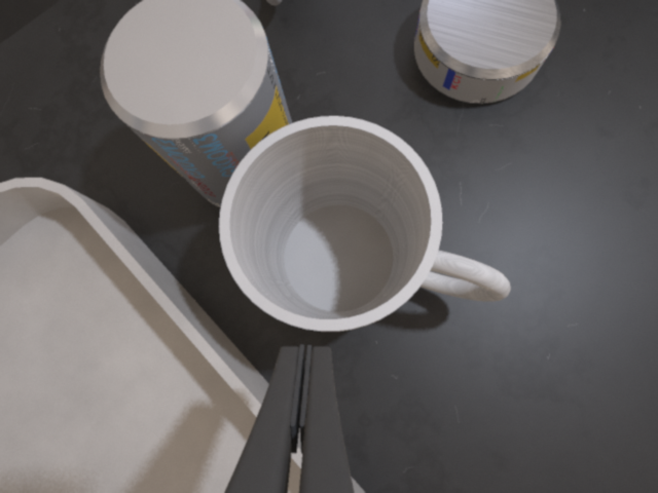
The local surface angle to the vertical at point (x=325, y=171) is 6 degrees.
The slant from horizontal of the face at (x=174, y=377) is 0 degrees.
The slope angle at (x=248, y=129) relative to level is 90 degrees.
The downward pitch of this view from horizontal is 77 degrees.
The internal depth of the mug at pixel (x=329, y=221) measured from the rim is 0.09 m.
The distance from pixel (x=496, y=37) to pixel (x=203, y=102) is 0.18 m.
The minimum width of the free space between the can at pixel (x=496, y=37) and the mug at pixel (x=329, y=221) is 0.09 m.
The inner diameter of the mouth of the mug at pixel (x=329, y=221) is 0.09 m.
